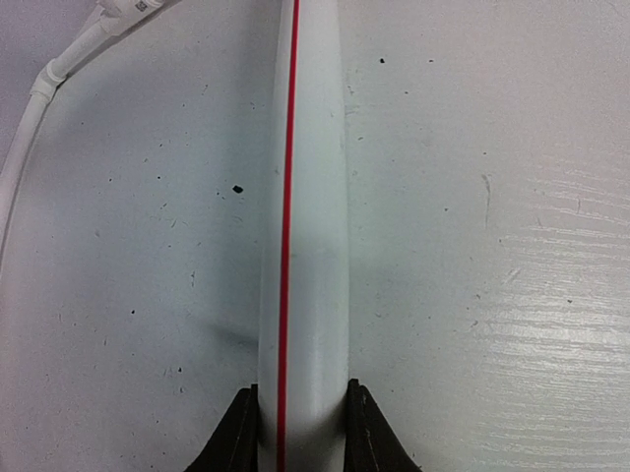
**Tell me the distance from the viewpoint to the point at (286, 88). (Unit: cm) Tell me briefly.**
The distance from the camera to the point at (286, 88) is 11.4 cm.

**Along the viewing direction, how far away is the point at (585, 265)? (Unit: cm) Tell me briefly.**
The distance between the lens and the point at (585, 265) is 7.7 cm.

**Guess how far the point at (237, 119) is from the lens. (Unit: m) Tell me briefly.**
In this image, the depth of the point at (237, 119) is roughly 0.150 m.

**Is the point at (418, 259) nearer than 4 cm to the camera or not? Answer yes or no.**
no

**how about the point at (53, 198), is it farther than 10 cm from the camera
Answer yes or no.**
yes

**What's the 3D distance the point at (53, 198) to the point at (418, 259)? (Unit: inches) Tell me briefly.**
As the crow flies, the point at (53, 198) to the point at (418, 259) is 11.1 in.

